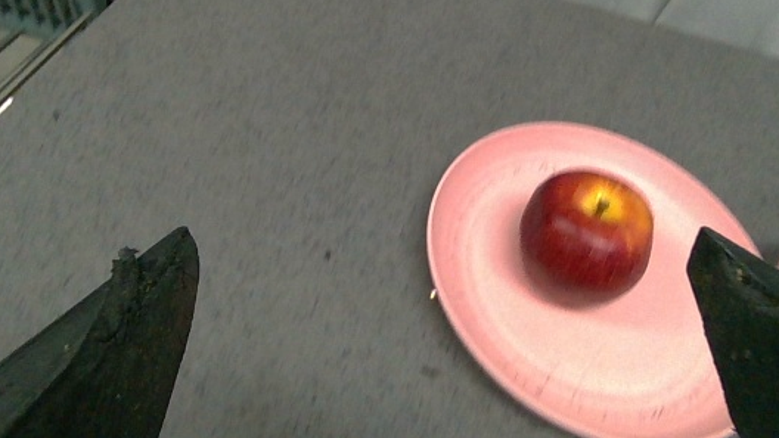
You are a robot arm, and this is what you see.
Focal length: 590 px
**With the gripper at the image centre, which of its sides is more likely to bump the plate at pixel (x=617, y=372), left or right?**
right

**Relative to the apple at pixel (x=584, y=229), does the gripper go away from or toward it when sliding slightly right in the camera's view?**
toward

